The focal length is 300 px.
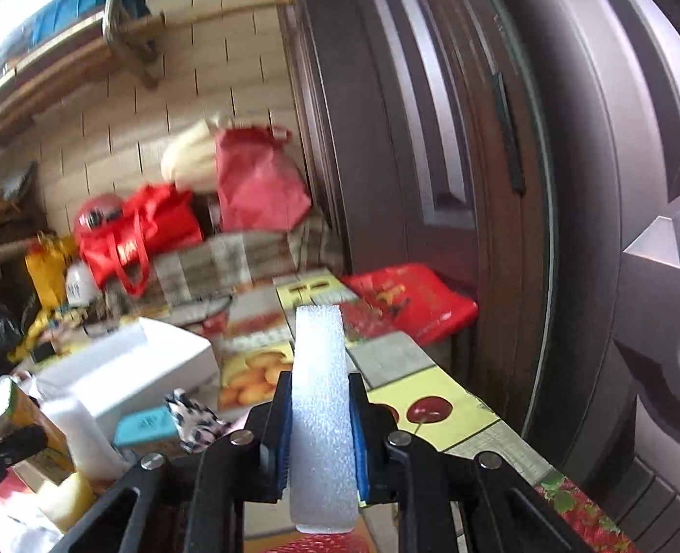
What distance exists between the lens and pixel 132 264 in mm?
706

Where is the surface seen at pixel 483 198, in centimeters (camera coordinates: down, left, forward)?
(-10.1, -18.2, 34.1)

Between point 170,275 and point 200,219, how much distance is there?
0.228m

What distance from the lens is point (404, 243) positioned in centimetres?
88.7

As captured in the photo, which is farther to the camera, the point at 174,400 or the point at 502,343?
the point at 502,343

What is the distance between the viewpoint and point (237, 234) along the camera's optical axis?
2.579 ft

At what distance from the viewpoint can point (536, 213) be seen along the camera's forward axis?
27.0cm

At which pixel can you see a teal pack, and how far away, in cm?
(147, 424), 21.3 cm

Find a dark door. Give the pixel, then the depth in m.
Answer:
(421, 169), 0.714 m

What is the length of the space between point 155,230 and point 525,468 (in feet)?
2.905

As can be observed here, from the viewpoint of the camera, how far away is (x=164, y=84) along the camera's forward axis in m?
0.896

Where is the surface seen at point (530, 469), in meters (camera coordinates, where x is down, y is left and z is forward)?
(0.124, -0.132, 0.140)

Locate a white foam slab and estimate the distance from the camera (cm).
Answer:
(322, 412), 9.4 cm

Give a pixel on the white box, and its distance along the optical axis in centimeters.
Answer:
(130, 368), 36.9 centimeters

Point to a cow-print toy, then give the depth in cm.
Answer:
(195, 419), 20.2 cm

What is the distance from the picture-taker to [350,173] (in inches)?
31.66

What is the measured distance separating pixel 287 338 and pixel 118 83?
4.393 feet

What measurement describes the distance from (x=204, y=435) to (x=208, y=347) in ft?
0.516

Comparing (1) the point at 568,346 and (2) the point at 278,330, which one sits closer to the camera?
(1) the point at 568,346

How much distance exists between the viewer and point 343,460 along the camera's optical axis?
80 mm

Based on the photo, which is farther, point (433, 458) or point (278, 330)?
point (278, 330)

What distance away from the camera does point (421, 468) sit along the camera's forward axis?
59 mm
